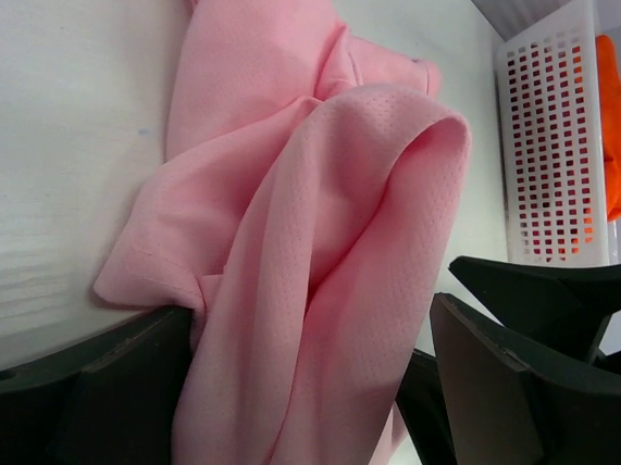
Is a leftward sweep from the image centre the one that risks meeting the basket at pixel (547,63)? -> no
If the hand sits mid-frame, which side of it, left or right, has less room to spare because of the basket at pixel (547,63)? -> right
